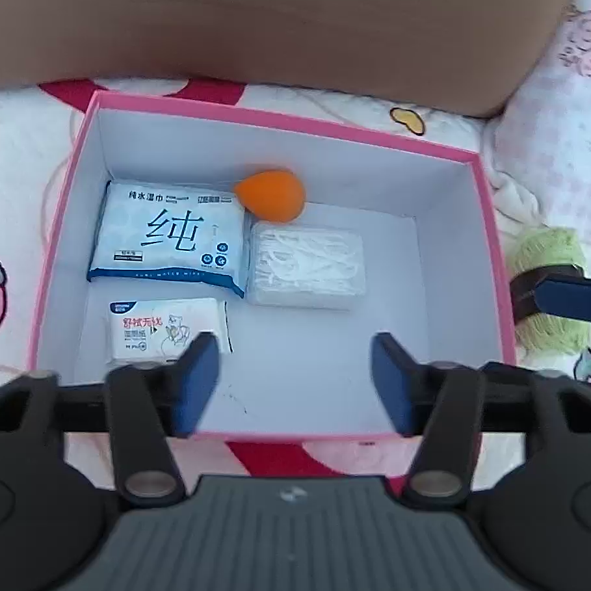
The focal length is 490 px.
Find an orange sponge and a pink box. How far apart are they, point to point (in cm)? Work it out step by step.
Orange sponge: pixel (273, 194), depth ≈ 36.5 cm
Pink box: pixel (294, 379), depth ≈ 34.9 cm
Difference across the image ≈ 13.9 cm
Depth difference = 36.5 - 34.9 = 1.6 cm
Total distance = √(difference across the image² + depth difference²) = √(13.9² + 1.6²) = 14.0 cm
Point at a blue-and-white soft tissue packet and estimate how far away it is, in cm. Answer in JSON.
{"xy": [168, 232], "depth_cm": 35.6}
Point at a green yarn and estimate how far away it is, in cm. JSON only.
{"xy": [547, 247], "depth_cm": 39.5}
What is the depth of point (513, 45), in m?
0.415
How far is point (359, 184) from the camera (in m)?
0.391
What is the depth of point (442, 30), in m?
0.398
